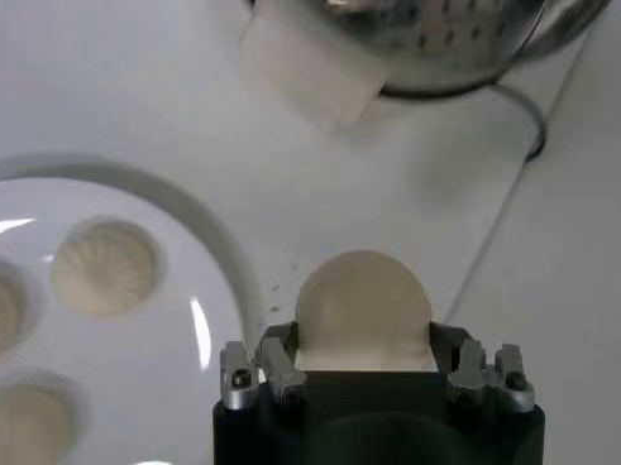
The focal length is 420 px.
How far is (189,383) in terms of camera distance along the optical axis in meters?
0.420

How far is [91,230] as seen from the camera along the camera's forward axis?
390 mm

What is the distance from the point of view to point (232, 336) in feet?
1.364

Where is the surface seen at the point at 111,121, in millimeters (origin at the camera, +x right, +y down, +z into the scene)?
(-181, -102, 401)

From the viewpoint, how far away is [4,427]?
14.65 inches

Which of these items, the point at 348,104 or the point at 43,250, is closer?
the point at 348,104

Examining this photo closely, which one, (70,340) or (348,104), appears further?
(70,340)

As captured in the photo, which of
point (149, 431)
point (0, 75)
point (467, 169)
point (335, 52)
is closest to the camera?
point (335, 52)

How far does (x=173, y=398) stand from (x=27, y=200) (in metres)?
0.221

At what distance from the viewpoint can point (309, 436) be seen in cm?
13.0

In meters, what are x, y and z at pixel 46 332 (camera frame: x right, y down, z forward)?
(-0.235, 0.090, 0.392)

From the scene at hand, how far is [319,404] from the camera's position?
146mm

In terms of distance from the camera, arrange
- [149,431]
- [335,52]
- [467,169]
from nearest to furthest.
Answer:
[335,52] → [149,431] → [467,169]

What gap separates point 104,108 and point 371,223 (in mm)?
282

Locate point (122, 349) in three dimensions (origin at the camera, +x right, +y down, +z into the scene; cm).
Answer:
(-17.6, 11.0, 40.7)

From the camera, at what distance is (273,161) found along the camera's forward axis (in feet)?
1.426

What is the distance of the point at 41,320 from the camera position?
0.391 m

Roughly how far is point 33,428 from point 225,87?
13.81 inches

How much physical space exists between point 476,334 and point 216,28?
0.440 meters

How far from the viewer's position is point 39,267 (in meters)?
0.387

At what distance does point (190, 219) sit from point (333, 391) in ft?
0.994

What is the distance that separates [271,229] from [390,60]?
233mm
